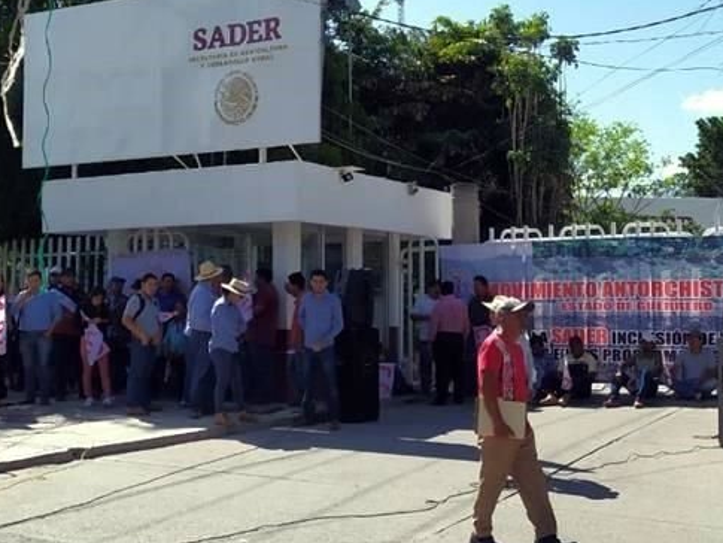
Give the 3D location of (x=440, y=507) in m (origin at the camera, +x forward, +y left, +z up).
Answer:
(8.68, -0.62, -1.85)

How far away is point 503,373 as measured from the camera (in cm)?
733

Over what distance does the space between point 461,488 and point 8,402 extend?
804cm

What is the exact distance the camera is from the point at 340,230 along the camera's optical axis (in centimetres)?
1660

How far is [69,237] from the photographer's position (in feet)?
57.2

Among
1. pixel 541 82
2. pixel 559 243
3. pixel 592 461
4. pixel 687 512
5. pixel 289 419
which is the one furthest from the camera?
pixel 541 82

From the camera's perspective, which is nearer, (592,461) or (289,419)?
(592,461)

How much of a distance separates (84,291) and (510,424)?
35.1 feet

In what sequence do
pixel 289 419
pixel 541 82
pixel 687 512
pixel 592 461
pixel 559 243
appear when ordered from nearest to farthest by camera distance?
pixel 687 512, pixel 592 461, pixel 289 419, pixel 559 243, pixel 541 82

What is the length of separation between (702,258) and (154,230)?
7894mm

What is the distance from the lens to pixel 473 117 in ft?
93.0

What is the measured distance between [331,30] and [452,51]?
11.6ft

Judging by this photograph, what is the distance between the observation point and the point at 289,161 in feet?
47.4

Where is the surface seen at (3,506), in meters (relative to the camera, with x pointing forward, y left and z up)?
(9.00, 2.82, -1.86)

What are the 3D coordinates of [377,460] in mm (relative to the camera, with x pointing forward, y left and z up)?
(10869, -162, -1840)

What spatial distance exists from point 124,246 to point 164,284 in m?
2.16

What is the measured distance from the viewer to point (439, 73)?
2866 cm

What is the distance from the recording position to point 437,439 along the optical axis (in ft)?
40.1

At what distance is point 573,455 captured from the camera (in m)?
11.1

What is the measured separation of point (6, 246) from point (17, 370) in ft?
7.33

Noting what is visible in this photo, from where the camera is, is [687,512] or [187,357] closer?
[687,512]

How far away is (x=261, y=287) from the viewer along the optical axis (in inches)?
579

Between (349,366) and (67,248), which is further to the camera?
(67,248)
